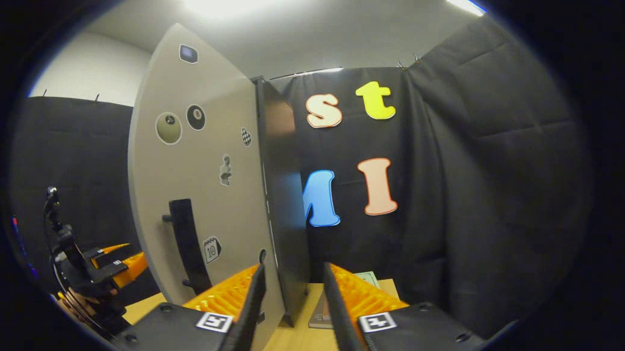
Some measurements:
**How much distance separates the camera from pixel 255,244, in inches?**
13.7 inches or so.

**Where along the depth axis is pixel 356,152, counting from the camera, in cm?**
Roughly 90.6 centimeters.

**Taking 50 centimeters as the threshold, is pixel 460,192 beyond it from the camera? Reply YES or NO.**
YES

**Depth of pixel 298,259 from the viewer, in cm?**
It's roughly 58.1 centimeters from the lens.

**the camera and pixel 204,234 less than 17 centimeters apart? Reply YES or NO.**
NO

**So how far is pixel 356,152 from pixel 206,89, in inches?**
~29.8 inches

